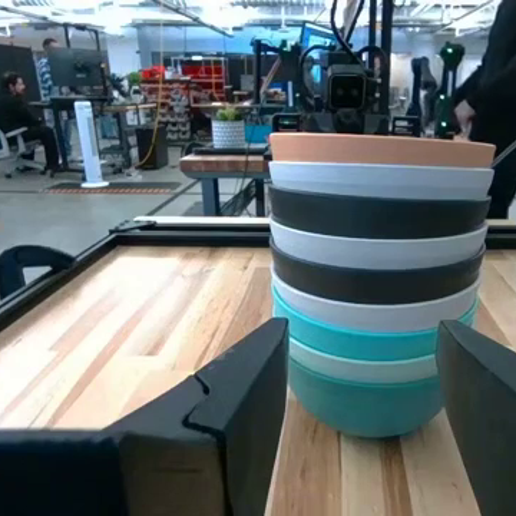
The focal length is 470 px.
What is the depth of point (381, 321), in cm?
26.2
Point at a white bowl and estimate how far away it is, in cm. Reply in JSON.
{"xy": [390, 181], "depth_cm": 23.9}
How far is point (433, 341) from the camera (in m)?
0.28
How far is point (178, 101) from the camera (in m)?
5.34
